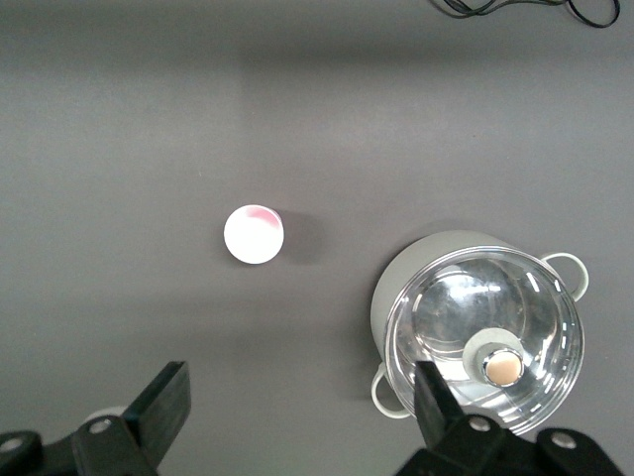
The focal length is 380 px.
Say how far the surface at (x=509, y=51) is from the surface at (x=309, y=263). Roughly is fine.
About 42 cm
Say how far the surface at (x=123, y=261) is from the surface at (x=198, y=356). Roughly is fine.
About 19 cm
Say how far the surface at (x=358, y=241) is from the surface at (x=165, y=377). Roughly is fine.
About 46 cm
